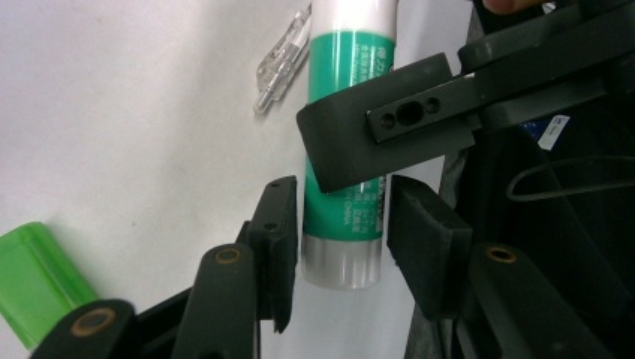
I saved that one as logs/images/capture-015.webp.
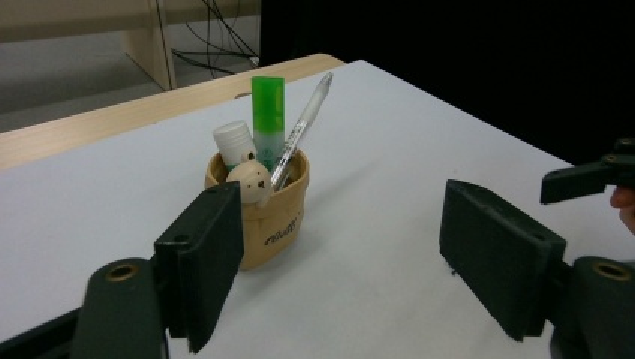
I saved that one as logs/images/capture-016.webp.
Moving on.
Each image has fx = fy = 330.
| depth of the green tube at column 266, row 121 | 24.6 cm. |
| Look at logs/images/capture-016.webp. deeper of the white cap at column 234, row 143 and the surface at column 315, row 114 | The surface at column 315, row 114. |
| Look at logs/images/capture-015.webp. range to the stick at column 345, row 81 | 8.3 cm. |
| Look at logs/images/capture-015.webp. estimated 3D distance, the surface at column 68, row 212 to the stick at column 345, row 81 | 12.6 cm. |
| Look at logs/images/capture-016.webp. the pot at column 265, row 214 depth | 22.6 cm. |
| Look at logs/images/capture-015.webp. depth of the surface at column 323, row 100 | 8.1 cm. |
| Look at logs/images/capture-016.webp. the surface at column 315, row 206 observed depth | 32.6 cm. |
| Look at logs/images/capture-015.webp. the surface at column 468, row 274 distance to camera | 6.3 cm. |
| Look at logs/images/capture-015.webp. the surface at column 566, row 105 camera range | 6.2 cm. |
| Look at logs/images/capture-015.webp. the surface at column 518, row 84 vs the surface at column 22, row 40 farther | The surface at column 22, row 40. |
